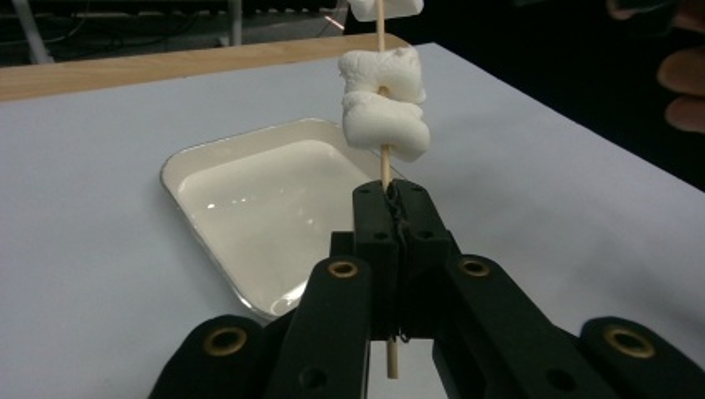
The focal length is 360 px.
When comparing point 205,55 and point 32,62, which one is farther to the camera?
point 32,62

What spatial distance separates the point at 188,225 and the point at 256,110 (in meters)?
0.162

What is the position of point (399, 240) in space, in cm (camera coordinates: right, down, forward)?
(1.0, 0.9, 8.0)

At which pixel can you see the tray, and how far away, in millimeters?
(266, 216), 243 millimeters

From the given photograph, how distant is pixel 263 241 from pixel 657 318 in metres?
0.279

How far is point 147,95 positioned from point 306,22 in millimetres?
2149

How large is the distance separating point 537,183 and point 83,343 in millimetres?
361

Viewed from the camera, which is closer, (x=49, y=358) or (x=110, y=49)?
(x=49, y=358)

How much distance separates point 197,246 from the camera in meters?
0.216

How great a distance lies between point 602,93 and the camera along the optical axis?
0.671 metres

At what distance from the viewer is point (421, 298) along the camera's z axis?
0.079 meters

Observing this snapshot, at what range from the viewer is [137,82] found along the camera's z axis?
36.2 centimetres

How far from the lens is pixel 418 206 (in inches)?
3.45

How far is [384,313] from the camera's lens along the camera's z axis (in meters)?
0.079

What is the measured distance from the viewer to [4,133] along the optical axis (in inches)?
9.81

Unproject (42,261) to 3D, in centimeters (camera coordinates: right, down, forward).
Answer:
(-16.5, 3.3, 19.0)

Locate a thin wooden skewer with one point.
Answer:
(384, 163)

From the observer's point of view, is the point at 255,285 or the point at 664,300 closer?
the point at 255,285

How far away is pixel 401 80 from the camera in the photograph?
96mm
